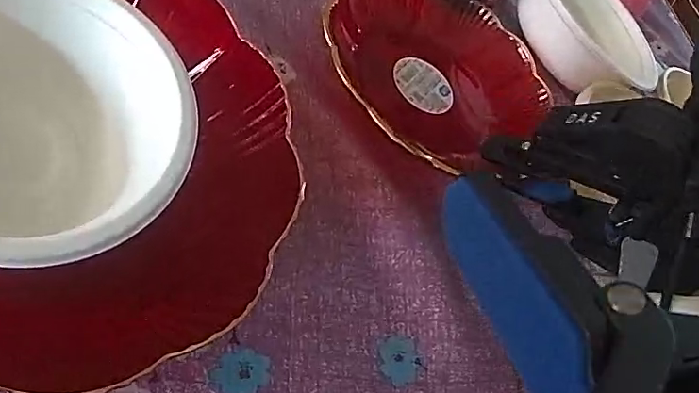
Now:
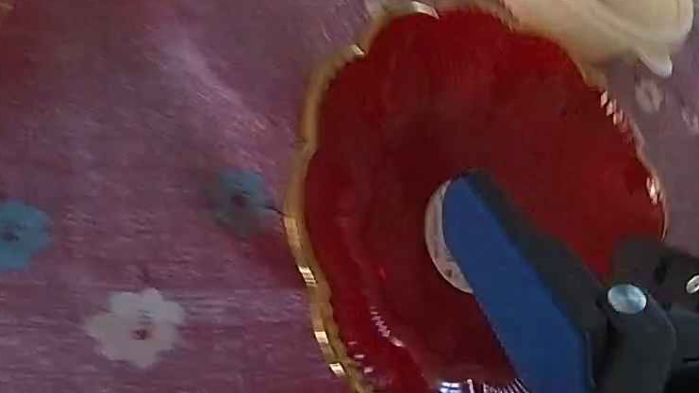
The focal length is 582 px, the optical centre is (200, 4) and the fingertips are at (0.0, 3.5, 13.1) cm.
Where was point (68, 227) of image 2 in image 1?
[284, 370]
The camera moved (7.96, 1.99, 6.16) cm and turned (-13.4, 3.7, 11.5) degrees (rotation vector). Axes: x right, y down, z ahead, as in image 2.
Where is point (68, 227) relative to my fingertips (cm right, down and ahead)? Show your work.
In image 1: (284, 370)
Lens distortion: too large to triangulate
Depth ≈ 15.5 cm
Right of the camera ≈ -3.8 cm
Down from the camera ≈ 6.4 cm
Offset = (right, down, depth) - fingertips = (-3.8, 6.4, 15.5) - (0.0, 3.5, 13.1) = (-3.8, 2.9, 2.4) cm
Is that point where the fingertips would close? no
